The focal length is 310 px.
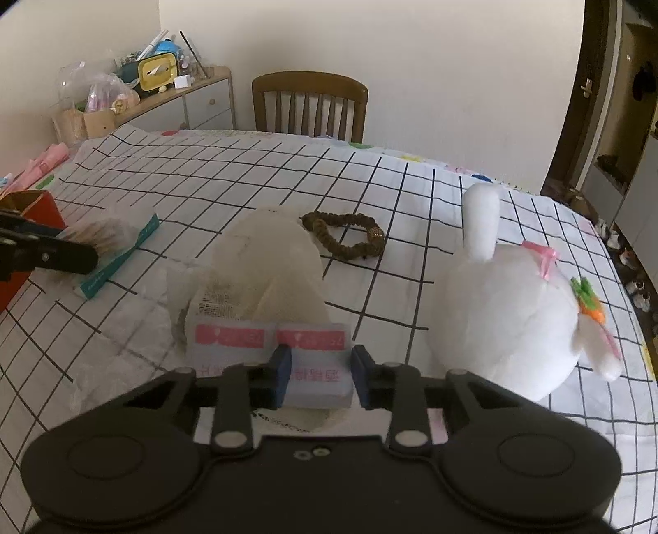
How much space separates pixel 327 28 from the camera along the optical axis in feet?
2.575

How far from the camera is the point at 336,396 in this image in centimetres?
13.4

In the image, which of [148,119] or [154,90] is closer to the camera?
[148,119]

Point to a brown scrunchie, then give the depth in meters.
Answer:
(350, 234), 0.279 meters

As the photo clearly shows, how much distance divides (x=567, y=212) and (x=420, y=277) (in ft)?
1.004

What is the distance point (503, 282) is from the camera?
13.2 cm

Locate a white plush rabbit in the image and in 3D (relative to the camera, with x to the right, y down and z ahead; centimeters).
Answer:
(510, 316), at (9.0, 1.8, 12.7)

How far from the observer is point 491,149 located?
3.050 ft

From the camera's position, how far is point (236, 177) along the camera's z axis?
1.178 feet

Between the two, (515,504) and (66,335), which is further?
(66,335)

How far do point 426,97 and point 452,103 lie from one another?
9.5cm

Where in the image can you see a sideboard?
(165,103)

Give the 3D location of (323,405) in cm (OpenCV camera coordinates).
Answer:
(0.0, 5.9, 13.6)

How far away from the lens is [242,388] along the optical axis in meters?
0.078

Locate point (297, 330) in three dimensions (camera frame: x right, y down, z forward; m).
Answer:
(-0.012, 0.024, 0.145)

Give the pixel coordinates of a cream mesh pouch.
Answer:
(263, 271)

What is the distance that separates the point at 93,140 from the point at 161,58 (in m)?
0.453

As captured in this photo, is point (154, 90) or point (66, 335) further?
point (154, 90)

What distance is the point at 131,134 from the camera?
1.591ft

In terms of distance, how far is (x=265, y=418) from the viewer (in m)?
0.161

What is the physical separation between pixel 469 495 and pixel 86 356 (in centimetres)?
25.1
